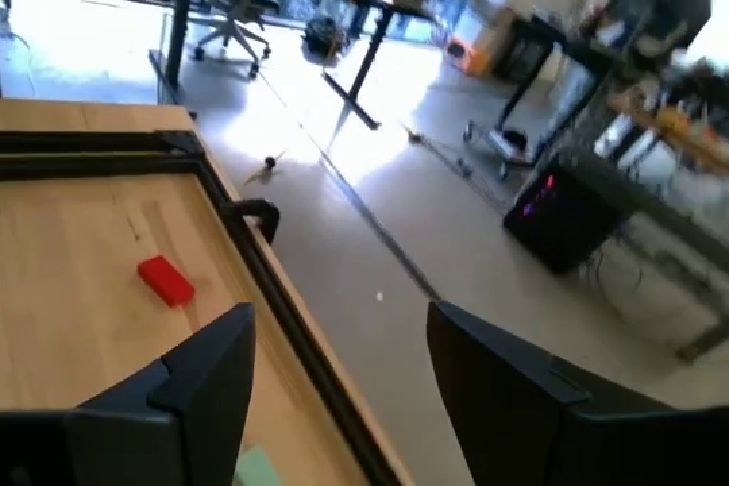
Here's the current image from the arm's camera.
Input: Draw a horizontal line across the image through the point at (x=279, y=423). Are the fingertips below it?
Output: No.
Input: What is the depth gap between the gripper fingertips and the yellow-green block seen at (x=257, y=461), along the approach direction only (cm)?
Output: Around 18.9cm.
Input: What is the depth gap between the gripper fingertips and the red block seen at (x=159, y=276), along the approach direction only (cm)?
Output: Around 34.0cm.
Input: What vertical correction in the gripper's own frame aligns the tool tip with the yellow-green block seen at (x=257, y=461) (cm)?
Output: Down 25.1cm.
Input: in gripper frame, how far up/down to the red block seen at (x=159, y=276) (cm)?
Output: Down 14.6cm.
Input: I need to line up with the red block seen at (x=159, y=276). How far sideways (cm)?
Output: Left 17.1cm.
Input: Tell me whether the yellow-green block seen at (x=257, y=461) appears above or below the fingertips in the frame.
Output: Below.
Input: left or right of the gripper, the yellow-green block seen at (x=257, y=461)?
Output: Left.
